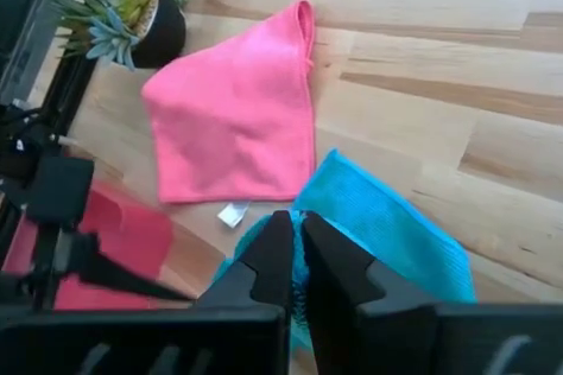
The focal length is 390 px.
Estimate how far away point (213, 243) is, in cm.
36.2
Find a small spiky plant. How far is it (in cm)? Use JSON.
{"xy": [105, 18], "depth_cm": 40.0}
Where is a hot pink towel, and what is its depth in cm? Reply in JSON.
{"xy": [226, 97], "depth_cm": 35.6}
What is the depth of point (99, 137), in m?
0.522
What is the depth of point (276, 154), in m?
0.337
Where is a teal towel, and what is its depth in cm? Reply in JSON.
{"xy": [432, 248], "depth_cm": 24.4}
